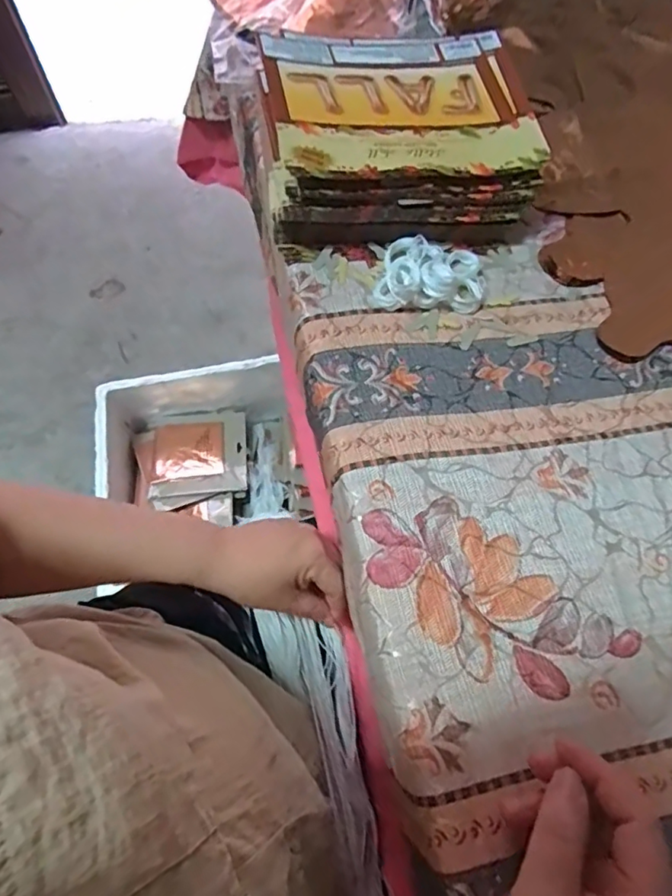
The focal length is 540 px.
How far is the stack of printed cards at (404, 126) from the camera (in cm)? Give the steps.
Endpoints: (270, 140), (547, 140)
Actual span ~ 23.6 cm
Span in the image = 547 - 270 = 277 px
Distance = focal length * actual span / span in the image = 540 * 23.6 / 277 = 46.0 cm
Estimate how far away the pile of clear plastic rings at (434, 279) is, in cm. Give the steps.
Endpoints: (375, 281), (485, 285)
Actual span ~ 8.7 cm
Span in the image = sqrt((485 - 375)**2 + (285 - 281)**2) = 110 px
Distance = focal length * actual span / span in the image = 540 * 8.7 / 110 = 42.7 cm
